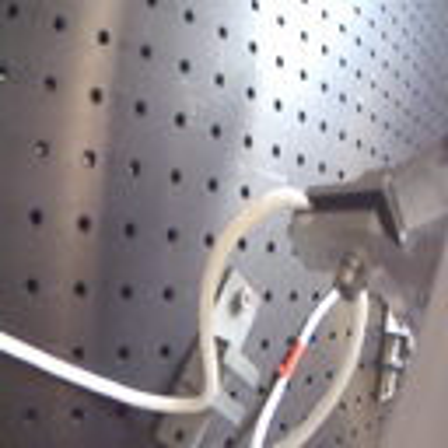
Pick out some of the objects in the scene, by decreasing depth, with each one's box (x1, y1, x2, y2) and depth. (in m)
- metal bracket: [374, 301, 416, 402], 0.334 m
- metal bracket: [158, 270, 262, 448], 0.224 m

